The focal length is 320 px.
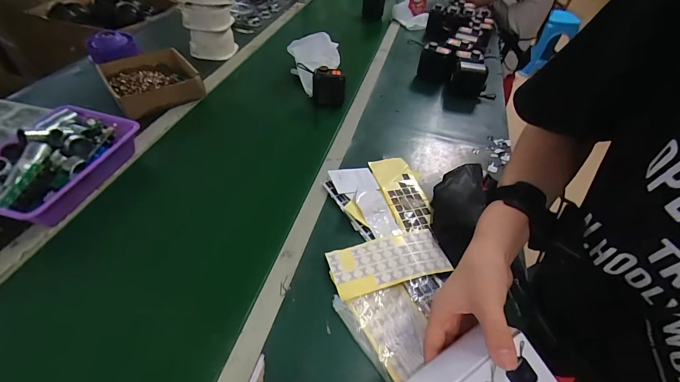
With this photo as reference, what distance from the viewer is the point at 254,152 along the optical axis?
3.264 feet

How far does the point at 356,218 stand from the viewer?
2.048ft

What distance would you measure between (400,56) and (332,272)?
0.884 meters

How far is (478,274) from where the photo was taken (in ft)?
0.946

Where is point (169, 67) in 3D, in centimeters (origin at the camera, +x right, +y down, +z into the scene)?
(-50.6, -36.8, 94.6)

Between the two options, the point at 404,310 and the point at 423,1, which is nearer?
the point at 404,310

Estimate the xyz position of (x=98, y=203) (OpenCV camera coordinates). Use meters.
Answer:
(-0.635, 0.034, 0.839)

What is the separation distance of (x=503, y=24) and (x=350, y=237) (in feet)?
4.482

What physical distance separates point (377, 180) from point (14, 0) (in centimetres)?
178.4

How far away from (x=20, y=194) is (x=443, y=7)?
1.339 meters

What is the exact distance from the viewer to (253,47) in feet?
3.734

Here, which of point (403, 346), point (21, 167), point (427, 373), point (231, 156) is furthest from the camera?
point (231, 156)

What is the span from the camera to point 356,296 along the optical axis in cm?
51.8

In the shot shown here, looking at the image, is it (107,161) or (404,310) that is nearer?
(404,310)

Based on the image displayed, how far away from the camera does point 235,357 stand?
458mm

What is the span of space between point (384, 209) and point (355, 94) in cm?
44.4

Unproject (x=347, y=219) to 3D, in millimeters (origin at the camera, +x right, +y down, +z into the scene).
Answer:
(14, 57, 631)

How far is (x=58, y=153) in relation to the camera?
0.586 meters

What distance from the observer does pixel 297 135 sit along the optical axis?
96.2 centimetres

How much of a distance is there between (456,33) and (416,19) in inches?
10.55

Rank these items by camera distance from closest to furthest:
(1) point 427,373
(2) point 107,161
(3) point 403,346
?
(1) point 427,373, (3) point 403,346, (2) point 107,161

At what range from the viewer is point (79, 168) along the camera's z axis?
604 mm
